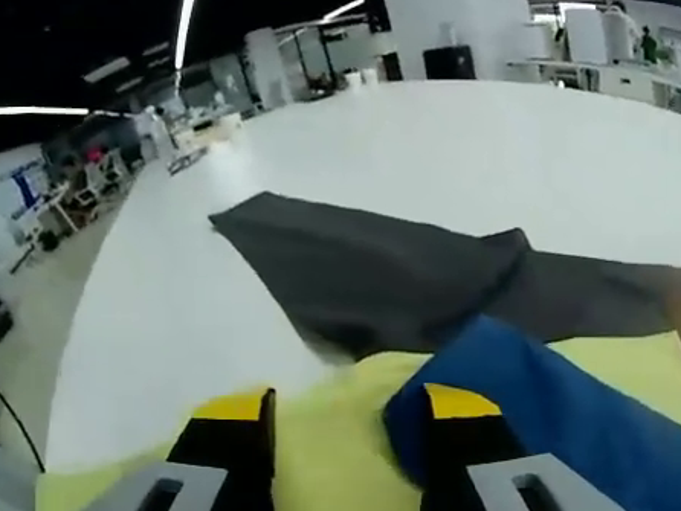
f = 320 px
distance from the spot at pixel (246, 168) to the spot at pixel (449, 70)? In cm, please. Format: JSON
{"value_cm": 221.6}
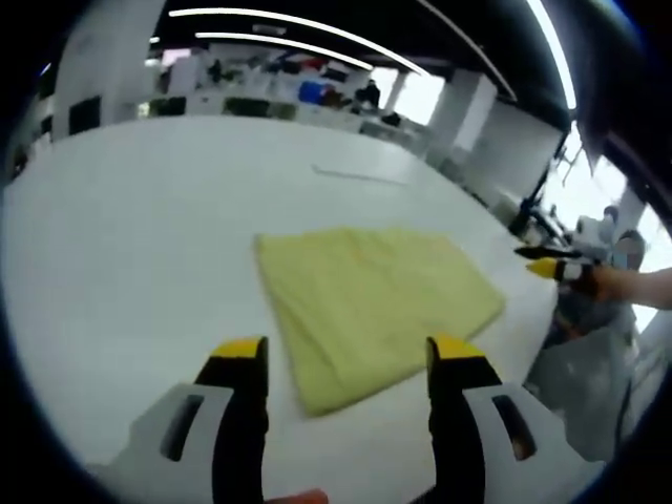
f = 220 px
distance from the spot at pixel (359, 98) to the spot at pixel (172, 186)? In cm, please. Format: JSON
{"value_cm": 396.3}
